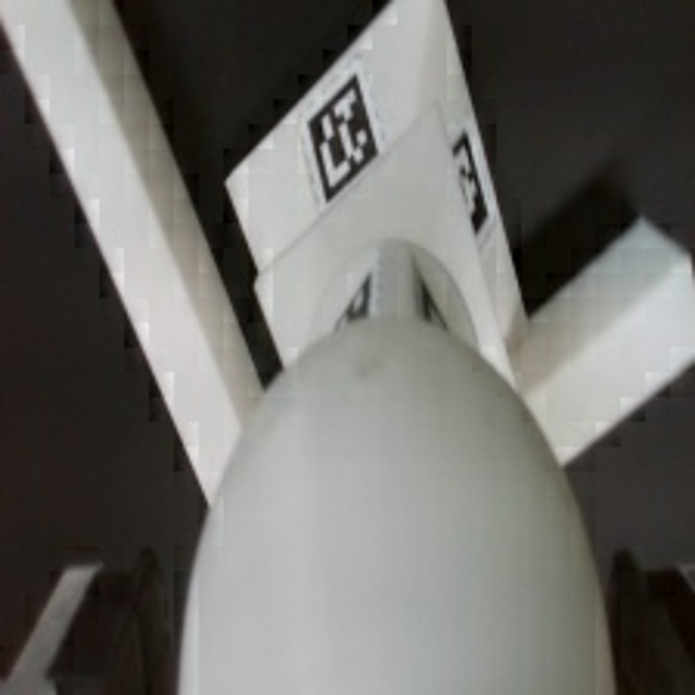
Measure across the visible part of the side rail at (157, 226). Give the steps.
Actual size ≈ 3.4 cm
Edge pixels: (102, 251), (193, 211)
Size in the image = √((193 − 102)² + (251 − 211)²) = 99 px
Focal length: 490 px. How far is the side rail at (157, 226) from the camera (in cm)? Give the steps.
Depth = focal length × actual size / size in the image = 490 × 3.4 / 99 = 16.8 cm
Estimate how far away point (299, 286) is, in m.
0.130
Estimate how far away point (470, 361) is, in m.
0.064
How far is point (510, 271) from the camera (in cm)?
18.5
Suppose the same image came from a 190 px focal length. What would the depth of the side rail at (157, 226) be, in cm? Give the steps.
Depth = focal length × actual size / size in the image = 190 × 3.4 / 99 = 6.5 cm
